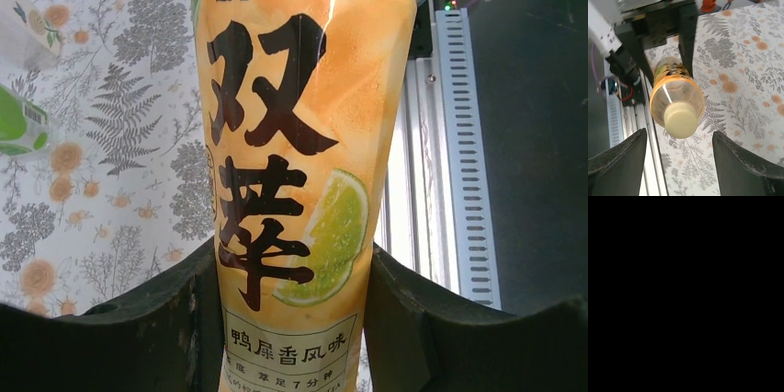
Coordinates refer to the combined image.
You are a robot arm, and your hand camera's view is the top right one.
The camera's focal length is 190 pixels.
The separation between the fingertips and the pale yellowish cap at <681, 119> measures 2 centimetres.
